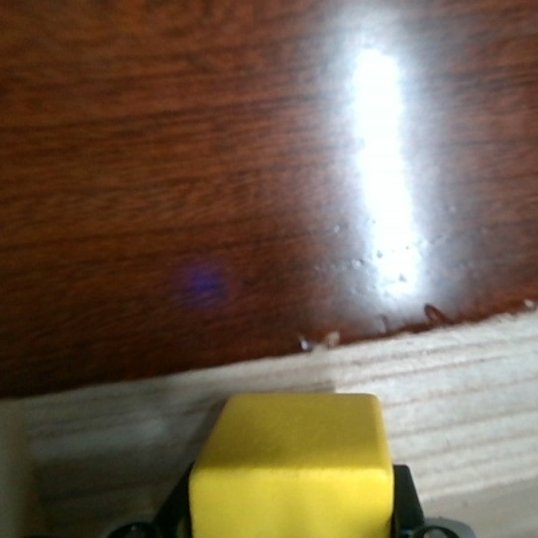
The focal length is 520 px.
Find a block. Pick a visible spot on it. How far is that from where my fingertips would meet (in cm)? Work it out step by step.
Where the fingertips would meet: at (302, 493), depth ≈ 16.4 cm
Block: at (293, 470), depth ≈ 12.2 cm
Ahead = object depth - fingertip depth = 12.2 - 16.4 = -4.2 cm
Right of the fingertips ≈ 0.1 cm
Down from the fingertips ≈ -2.1 cm
Straight-line distance = √(ahead² + right² + down²) = √((-4.2)² + 0.1² + (-2.1)²) = 4.7 cm
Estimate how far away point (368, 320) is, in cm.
10.2
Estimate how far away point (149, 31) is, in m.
0.090
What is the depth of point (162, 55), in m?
0.091
